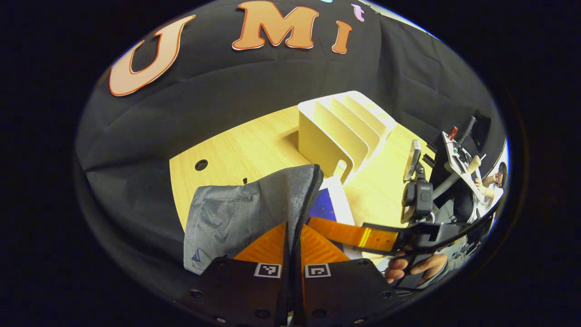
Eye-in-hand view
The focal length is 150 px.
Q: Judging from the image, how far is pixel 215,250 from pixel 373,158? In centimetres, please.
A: Approx. 61.6 centimetres
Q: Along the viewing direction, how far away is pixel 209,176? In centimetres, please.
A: Approx. 44.2 centimetres
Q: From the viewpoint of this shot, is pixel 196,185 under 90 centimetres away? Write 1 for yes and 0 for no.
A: 1
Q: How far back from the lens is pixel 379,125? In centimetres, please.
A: Approx. 42.4 centimetres
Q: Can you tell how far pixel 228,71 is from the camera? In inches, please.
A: Approx. 14.7 inches
